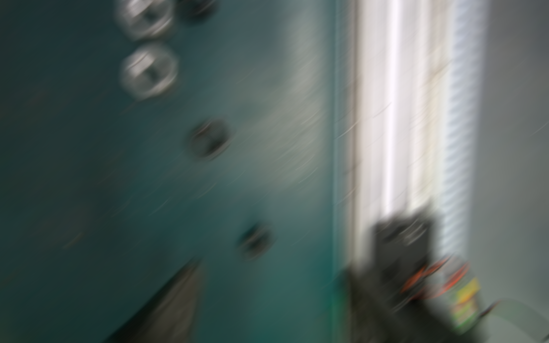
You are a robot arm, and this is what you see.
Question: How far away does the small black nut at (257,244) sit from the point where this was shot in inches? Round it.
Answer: 6 in or so.

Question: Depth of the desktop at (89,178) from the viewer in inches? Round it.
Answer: About 5 in from the camera.

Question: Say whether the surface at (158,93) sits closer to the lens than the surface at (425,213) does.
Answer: Yes.

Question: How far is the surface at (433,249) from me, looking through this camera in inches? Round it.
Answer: Maybe 7 in.

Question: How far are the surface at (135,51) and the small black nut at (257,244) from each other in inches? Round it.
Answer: I'd say 6 in.

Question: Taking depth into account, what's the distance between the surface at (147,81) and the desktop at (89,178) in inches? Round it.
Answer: About 3 in, straight-line.

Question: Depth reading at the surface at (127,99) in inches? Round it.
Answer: 5 in from the camera.

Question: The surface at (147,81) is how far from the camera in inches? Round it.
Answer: The depth is 5 in.

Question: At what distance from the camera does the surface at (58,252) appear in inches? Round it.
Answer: Maybe 5 in.

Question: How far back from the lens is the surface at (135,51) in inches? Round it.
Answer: Around 5 in.

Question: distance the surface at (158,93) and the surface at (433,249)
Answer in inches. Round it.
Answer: They're about 10 in apart.

